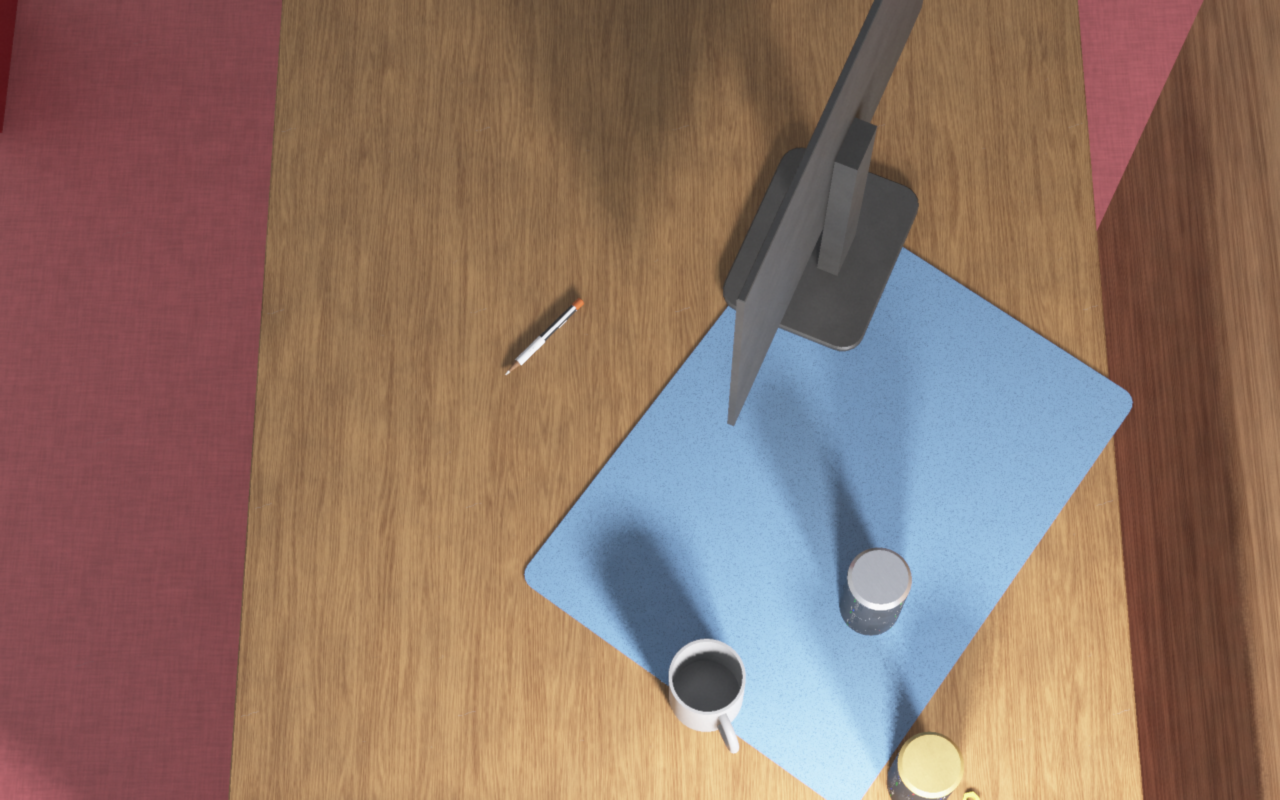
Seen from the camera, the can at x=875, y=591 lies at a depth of 7.0 ft.
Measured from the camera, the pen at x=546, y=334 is 7.7 ft away.
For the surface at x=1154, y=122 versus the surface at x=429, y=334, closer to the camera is the surface at x=429, y=334.
